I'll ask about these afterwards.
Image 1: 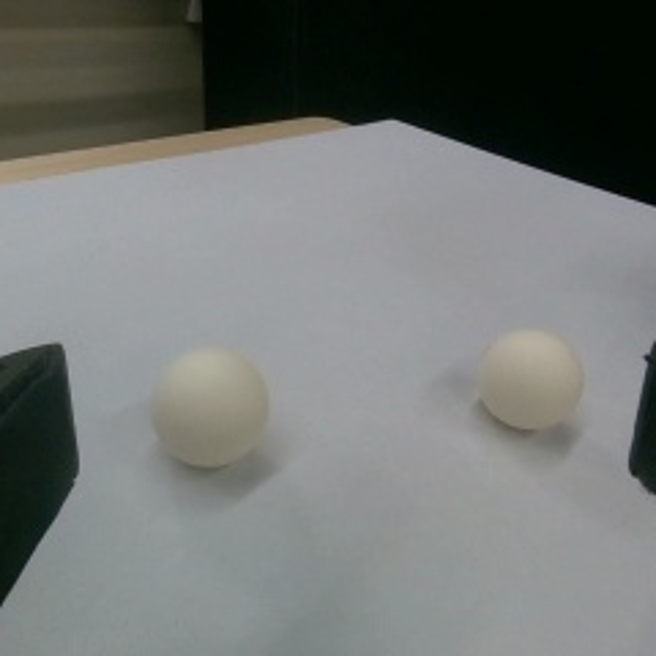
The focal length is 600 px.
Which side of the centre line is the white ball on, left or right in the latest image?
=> left
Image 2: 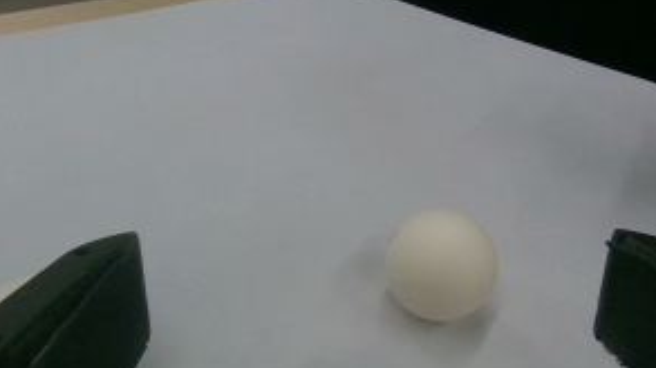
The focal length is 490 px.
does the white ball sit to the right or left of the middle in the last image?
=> right
